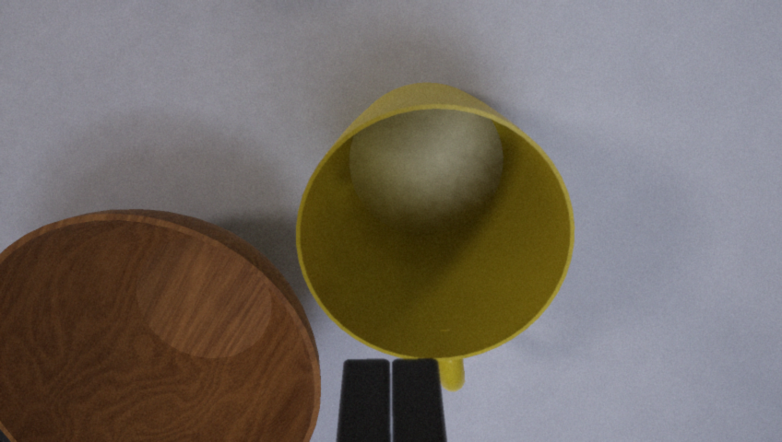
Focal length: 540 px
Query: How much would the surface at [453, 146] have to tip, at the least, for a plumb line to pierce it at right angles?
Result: 0°
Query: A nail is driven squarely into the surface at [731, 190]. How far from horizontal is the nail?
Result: 90°
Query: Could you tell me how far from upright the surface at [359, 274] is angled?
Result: 2°
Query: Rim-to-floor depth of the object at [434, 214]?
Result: 98 mm
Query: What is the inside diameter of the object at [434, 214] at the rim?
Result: 81 mm
